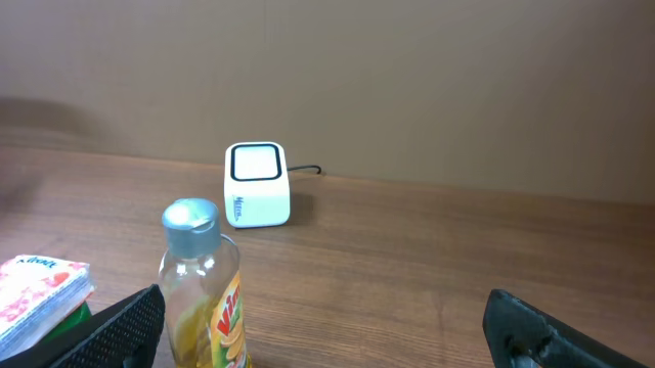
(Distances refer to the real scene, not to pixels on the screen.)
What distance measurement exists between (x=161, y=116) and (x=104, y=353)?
66.7 centimetres

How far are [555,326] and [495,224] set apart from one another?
0.483m

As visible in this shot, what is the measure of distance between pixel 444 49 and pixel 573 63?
0.193 metres

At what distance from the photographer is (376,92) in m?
0.566

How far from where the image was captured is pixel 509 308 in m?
0.082

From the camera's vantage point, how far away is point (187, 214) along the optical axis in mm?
186

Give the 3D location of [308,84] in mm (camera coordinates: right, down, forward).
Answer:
(-27, -173, 579)

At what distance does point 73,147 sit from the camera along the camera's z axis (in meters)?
0.722

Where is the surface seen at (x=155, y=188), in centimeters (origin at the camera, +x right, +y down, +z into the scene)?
(-29.3, 0.9, 57.3)

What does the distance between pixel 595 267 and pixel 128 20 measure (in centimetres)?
81.1

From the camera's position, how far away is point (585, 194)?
583mm

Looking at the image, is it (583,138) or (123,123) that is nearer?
(583,138)

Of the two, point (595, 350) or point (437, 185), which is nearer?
point (595, 350)

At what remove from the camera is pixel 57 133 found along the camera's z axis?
28.04 inches

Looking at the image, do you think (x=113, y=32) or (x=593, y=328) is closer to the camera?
(x=593, y=328)

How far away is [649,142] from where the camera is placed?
53.0 cm

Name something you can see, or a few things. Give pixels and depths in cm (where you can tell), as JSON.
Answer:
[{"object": "white scanner", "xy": [256, 184], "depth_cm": 45.8}, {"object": "wooden table", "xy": [440, 267], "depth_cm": 40.5}, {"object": "clear bottle", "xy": [206, 286]}, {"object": "pink-and-white packet", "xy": [39, 296], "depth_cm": 20.0}]

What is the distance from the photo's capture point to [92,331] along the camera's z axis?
0.067m
